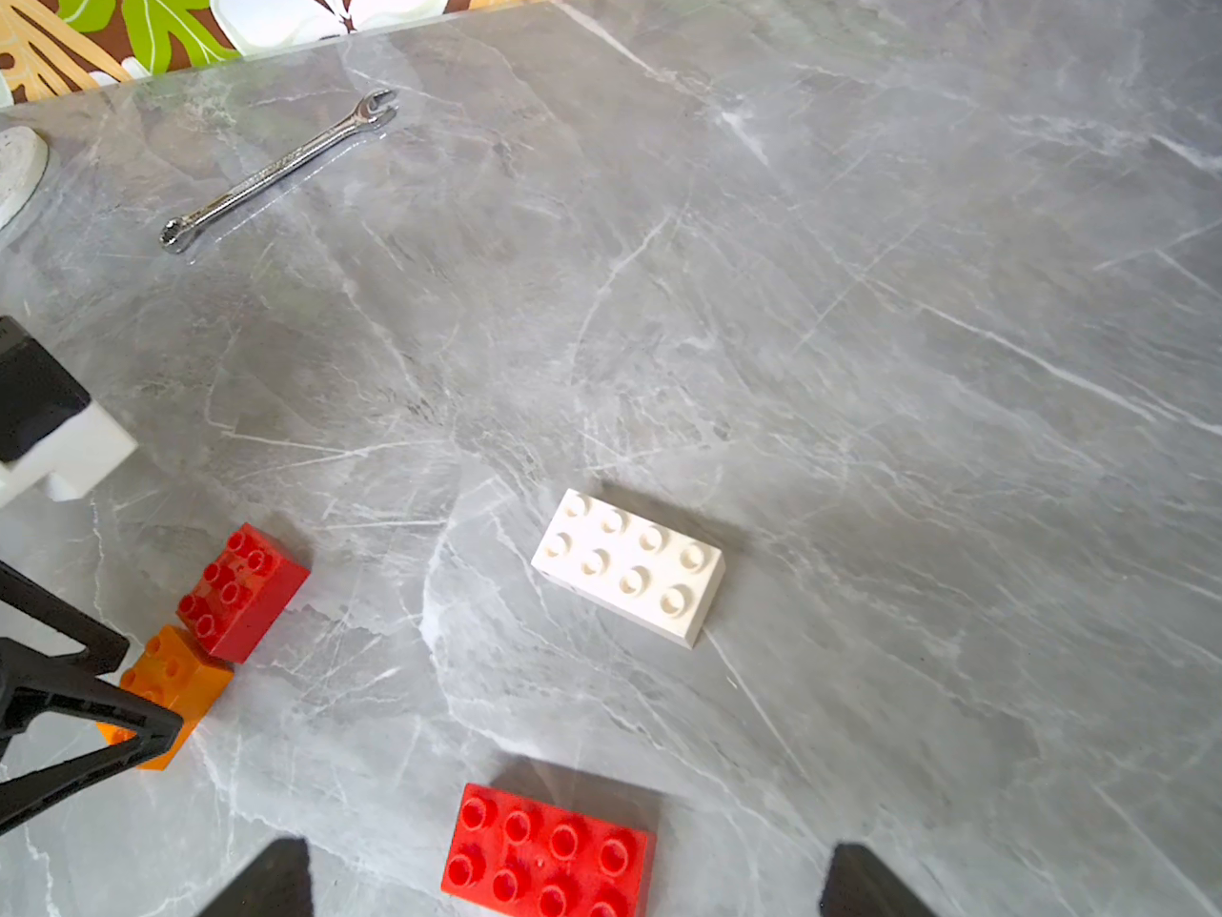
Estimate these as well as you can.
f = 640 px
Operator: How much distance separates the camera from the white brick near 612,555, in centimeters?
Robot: Its depth is about 23.4 cm.
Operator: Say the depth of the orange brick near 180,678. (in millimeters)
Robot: It's about 273 mm away.
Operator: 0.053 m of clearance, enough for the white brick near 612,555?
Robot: yep
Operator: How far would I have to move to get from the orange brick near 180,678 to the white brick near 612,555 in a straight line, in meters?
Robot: approx 0.192 m
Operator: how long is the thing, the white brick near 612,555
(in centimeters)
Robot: 6.6 cm or so.
